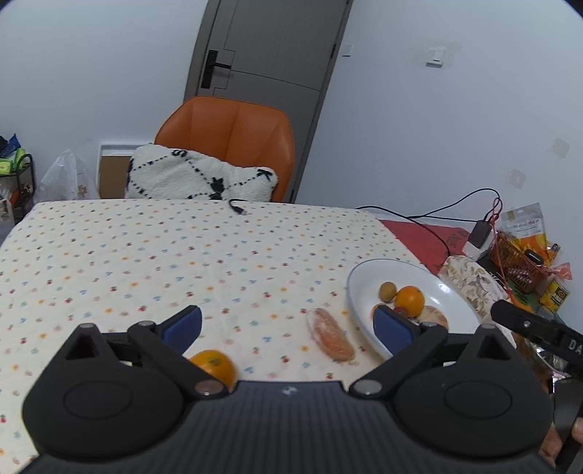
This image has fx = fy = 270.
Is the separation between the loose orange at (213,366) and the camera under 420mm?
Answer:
yes
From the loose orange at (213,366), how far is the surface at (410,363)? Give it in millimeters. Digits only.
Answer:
155
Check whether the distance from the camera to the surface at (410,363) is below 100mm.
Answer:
yes
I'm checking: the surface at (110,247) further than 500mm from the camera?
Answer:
no
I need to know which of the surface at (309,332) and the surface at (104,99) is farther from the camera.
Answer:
surface at (104,99)
